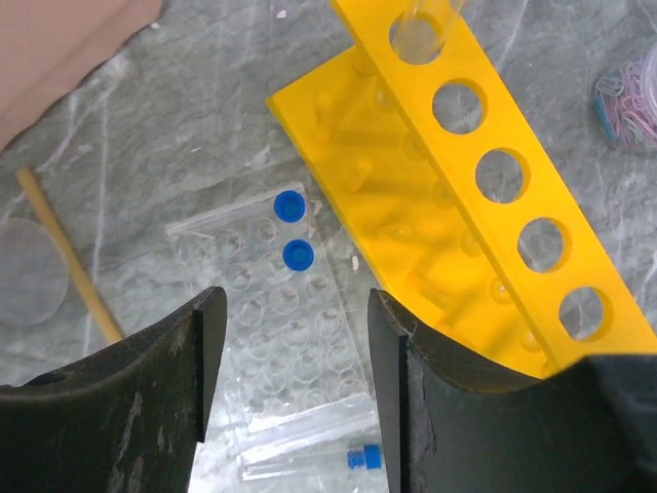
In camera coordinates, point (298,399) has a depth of 266 millimetres.
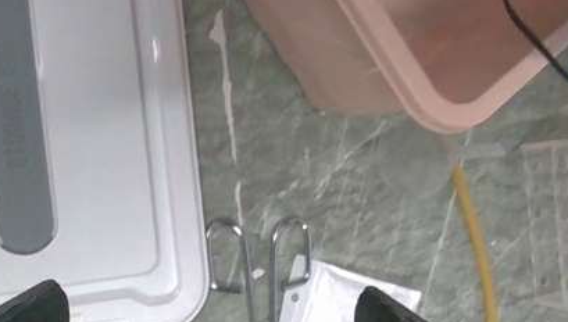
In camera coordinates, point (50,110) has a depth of 344 millimetres.
